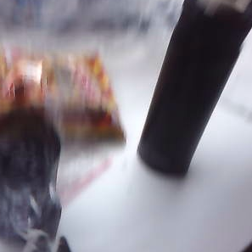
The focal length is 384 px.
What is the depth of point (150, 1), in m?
0.584
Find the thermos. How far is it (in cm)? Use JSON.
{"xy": [192, 88], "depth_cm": 35.9}
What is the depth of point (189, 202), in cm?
42.3
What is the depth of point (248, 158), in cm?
48.1
